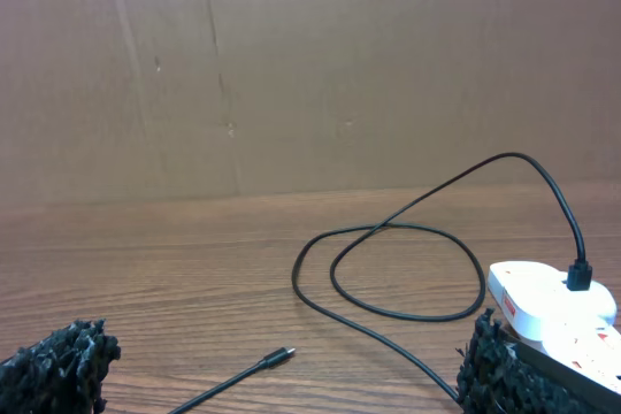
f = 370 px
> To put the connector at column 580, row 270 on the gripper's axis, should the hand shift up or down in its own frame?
Down.
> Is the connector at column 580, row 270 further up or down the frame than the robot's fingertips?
Up.
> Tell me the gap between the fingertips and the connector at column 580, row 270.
0.289 metres.
